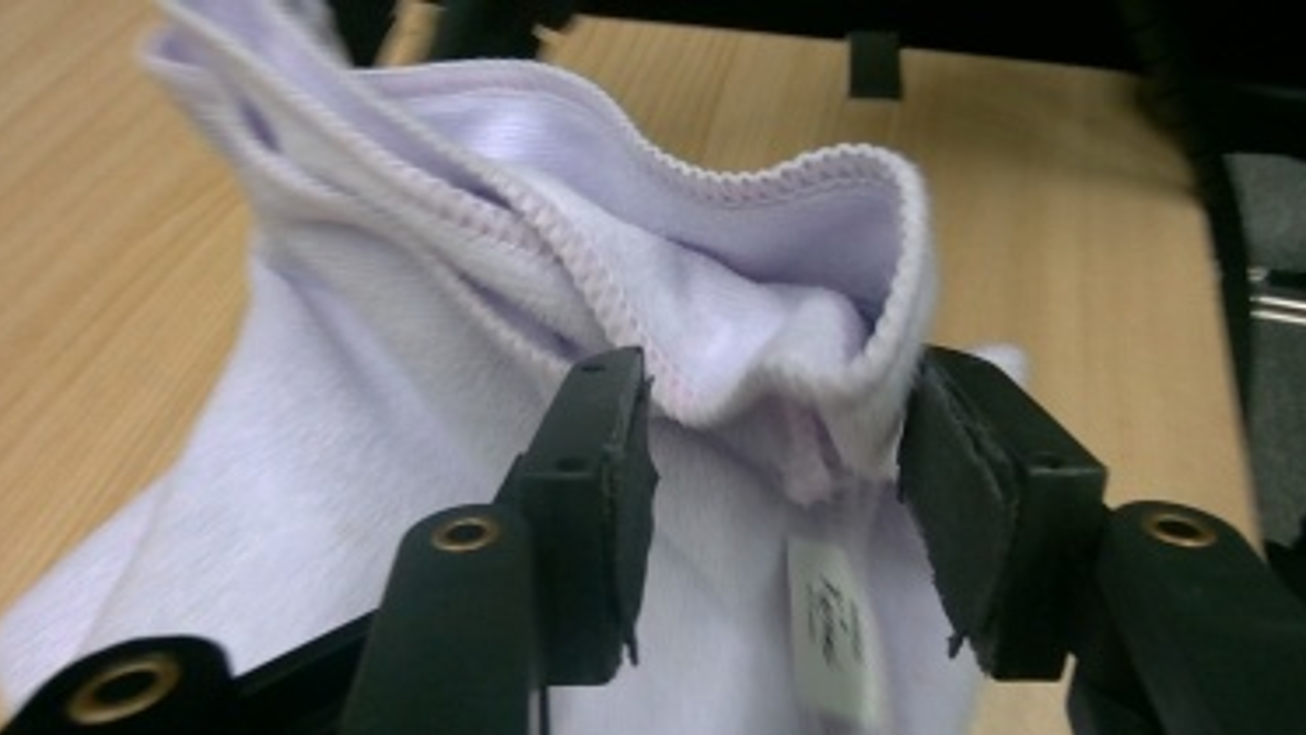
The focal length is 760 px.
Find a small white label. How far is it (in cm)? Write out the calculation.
Position in the image: (831, 628)
Edge pixels: (830, 545), (841, 723)
Span in the image = sqrt((841 - 830)^2 + (723 - 545)^2) = 178 px
Real span ≈ 3.8 cm
Depth = focal length * real span / span in the image = 760 * 3.8 / 178 = 16.2 cm
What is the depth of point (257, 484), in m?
0.187
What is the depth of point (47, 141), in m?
0.297
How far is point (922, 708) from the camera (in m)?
0.164
